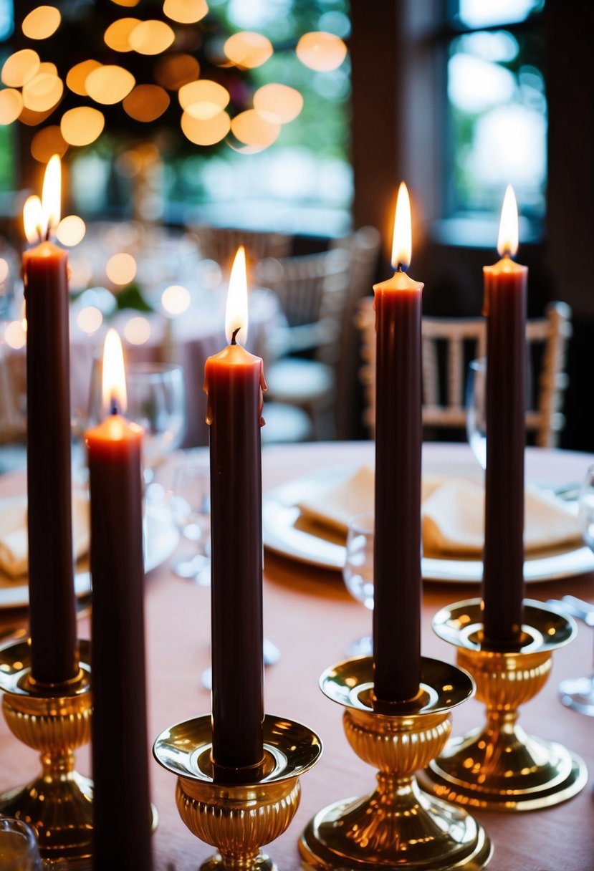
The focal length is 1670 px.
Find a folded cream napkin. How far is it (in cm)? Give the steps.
Position in the image: (447, 513)
Opposite edges: (303, 500), (577, 526)
Apparent size = sqrt((577 - 303)^2 + (526 - 500)^2) = 275 px
Real size ≈ 23.3 cm
Depth = focal length * real size / apparent size = 1670 * 23.3 / 275 = 141.5 cm
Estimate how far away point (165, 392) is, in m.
1.606
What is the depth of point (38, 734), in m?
0.970
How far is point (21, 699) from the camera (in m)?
0.963
